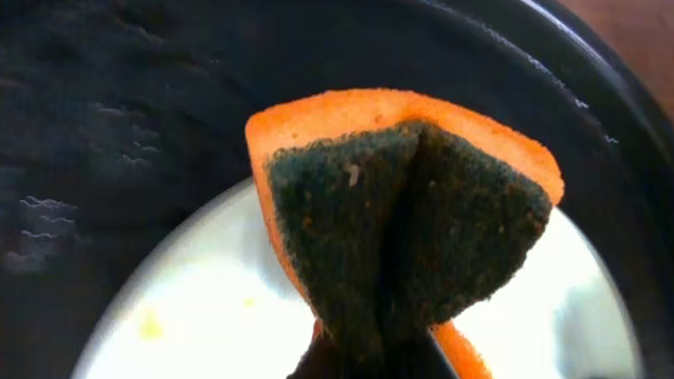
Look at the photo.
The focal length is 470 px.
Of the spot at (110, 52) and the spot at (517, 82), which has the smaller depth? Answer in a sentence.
That's the spot at (110, 52).
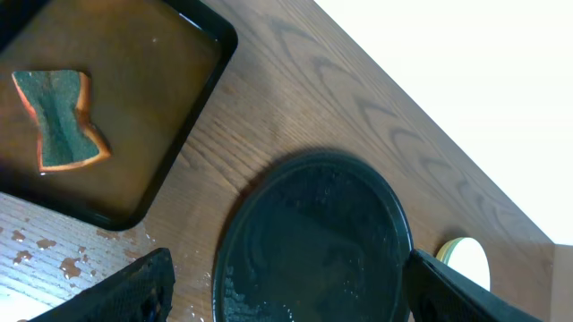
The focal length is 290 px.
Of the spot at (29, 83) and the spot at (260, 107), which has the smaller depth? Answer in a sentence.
That's the spot at (29, 83).
